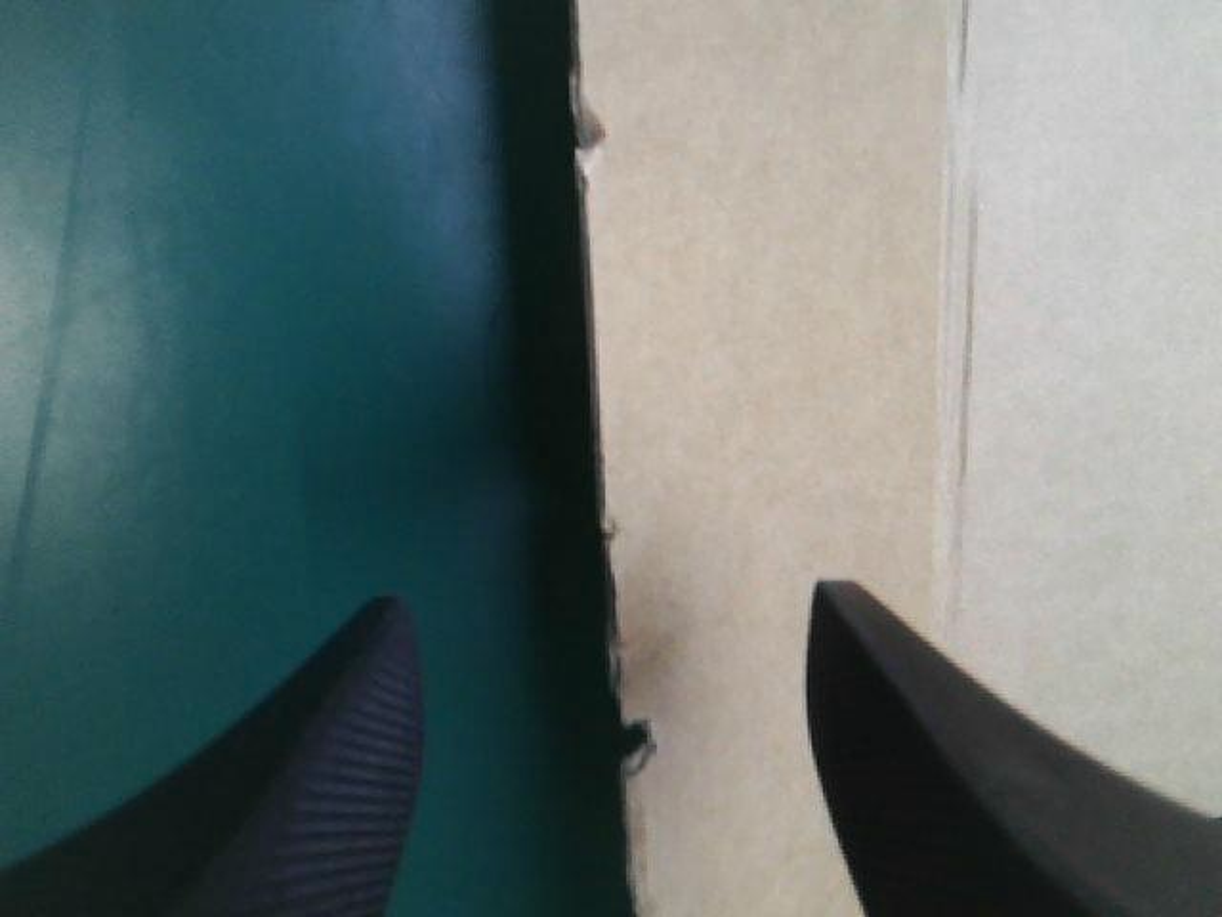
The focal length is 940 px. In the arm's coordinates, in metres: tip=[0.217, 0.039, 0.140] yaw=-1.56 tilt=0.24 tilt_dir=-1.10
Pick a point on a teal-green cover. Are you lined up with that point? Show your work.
Teal-green cover: at (228, 381)
Going straight down, the gripper lands at: (535, 488)
Error right in the picture ≈ -0.054 m
Error up in the picture ≈ 0.026 m
Picture right, in the arm's axes = (cos(yaw), sin(yaw)) = (cos(-1.56), sin(-1.56)) = (0.011, -1.000)
Picture up, in the arm's axes = (-sin(yaw), cos(yaw)) = (1.000, 0.011)
Move = error right × picture right + error up × picture up = -0.054 × (0.011, -1.000) + 0.026 × (1.000, 0.011) = (0.025, 0.054) m
New position = tip + move = (0.217, 0.039) + (0.025, 0.054) = (0.242, 0.093) m
Length of the move = √(0.025² + 0.054²) = 0.060 m
Lined up (within 0.02 m)? 0.060 ≥ 0.02, so no
